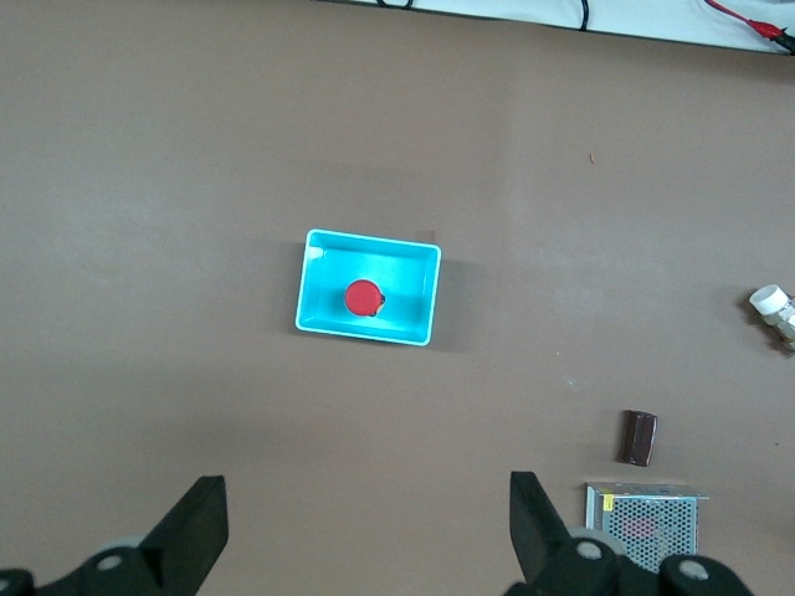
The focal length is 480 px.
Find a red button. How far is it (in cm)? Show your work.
Location: (363, 294)
Edge pixels: (350, 285), (376, 311)
Span in pixels = sqrt((376 - 350)^2 + (311 - 285)^2) = 37 px
Real span ≈ 3.9 cm
Depth = focal length * real span / span in pixels = 480 * 3.9 / 37 = 50.6 cm
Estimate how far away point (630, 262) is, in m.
0.585
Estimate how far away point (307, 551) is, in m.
0.585
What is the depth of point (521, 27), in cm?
58.0
